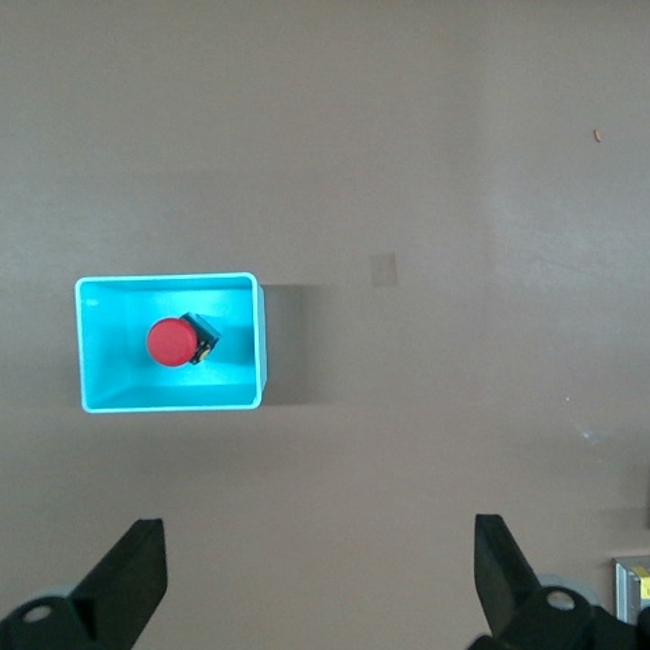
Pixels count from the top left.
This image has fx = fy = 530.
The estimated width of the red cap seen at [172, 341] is 4 cm.
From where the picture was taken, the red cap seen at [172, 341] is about 40 cm away.
